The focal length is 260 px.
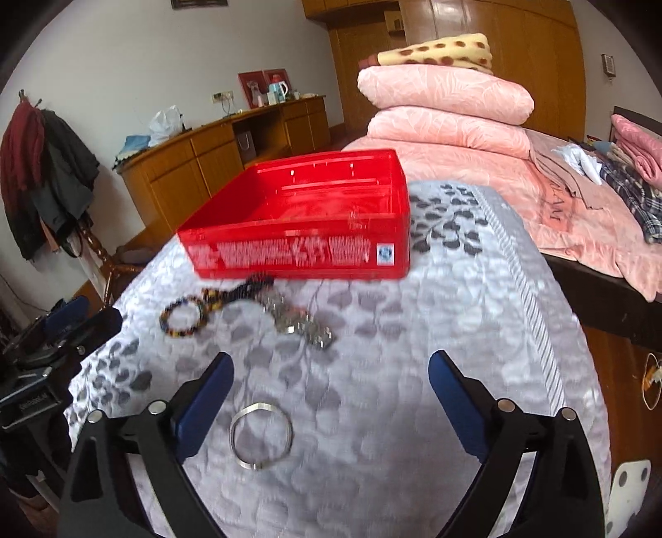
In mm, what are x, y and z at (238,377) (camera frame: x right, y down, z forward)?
(-73, 75, 181)

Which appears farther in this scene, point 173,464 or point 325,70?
point 325,70

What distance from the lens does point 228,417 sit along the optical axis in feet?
0.510

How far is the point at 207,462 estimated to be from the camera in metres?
0.128

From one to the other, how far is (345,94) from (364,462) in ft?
14.584

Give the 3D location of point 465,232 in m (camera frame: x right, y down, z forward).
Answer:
(0.162, -0.060, 0.274)

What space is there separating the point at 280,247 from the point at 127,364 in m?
0.213

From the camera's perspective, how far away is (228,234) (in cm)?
22.9

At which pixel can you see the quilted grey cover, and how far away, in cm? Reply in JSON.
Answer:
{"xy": [413, 373], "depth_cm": 16.3}

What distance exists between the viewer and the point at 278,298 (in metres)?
0.217

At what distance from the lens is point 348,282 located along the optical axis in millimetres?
244

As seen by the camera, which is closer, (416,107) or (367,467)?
(367,467)

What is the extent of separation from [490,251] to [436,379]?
0.687ft

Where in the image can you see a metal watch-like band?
(302, 325)

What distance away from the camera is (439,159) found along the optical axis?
2.232 ft

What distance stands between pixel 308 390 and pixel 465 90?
93.8 cm

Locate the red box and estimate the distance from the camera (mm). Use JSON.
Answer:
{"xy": [298, 232], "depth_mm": 215}

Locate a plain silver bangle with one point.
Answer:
[261,435]

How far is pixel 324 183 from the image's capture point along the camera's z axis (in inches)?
16.04

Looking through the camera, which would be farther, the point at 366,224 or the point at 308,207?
the point at 308,207

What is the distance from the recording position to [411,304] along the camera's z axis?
209 mm
